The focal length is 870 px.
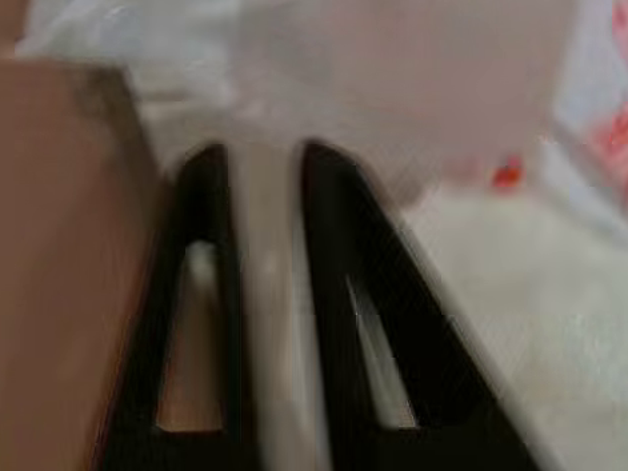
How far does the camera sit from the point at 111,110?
1.617 feet

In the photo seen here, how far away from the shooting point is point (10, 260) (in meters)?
0.407

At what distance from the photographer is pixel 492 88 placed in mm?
352

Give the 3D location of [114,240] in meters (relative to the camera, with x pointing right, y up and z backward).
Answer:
(-0.115, -0.003, -0.482)

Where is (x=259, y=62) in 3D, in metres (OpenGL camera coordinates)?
(-0.026, 0.078, -0.389)

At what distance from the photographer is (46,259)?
431 millimetres

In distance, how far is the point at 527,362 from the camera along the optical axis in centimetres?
51.8

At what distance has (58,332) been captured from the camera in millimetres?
432

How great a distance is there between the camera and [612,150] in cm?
34.4

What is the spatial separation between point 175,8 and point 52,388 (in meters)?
0.195

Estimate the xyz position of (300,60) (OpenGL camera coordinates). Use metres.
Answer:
(-0.008, 0.078, -0.391)

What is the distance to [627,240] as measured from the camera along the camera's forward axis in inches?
18.59

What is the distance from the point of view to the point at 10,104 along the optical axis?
0.420 meters
